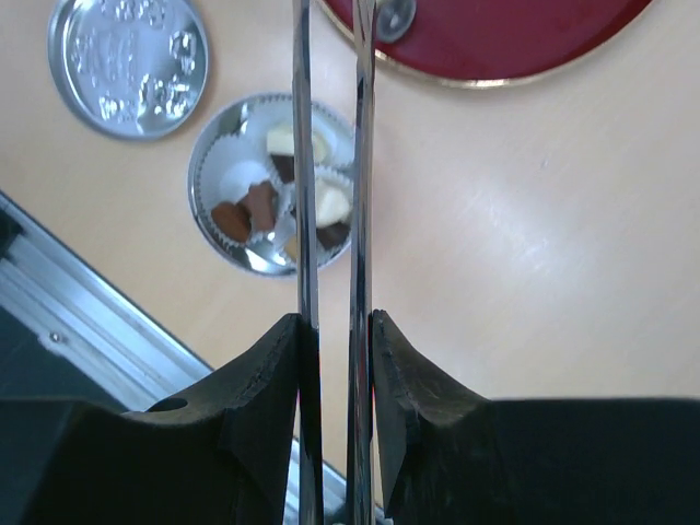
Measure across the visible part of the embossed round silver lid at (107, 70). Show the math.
Real size ≈ 13.5 cm
Edge pixels: (51, 70), (207, 70)
Size in the image = 207 - 51 = 156 px
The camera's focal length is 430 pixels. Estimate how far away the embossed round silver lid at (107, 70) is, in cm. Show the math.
Depth = focal length × real size / size in the image = 430 × 13.5 / 156 = 37.2 cm
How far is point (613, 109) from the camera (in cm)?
33.3
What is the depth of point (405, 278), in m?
0.373
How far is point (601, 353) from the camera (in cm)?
37.0
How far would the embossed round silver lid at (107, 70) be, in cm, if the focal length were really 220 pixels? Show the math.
Depth = focal length × real size / size in the image = 220 × 13.5 / 156 = 19.0 cm
